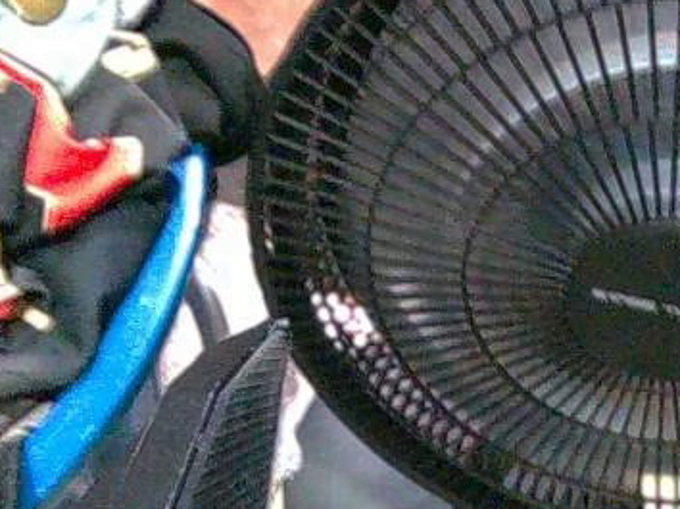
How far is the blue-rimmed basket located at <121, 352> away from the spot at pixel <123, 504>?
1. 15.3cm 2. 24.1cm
1. 15.3cm
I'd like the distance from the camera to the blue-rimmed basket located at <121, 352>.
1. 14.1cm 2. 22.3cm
2. 22.3cm
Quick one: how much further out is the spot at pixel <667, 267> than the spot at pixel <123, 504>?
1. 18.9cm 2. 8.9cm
1. 18.9cm
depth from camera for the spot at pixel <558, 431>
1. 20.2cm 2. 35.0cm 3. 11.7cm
2. 35.0cm
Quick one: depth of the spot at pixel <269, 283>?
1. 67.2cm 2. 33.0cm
2. 33.0cm
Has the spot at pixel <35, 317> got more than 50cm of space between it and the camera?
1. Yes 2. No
2. No
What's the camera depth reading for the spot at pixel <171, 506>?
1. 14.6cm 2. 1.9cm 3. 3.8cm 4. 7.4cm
4. 7.4cm
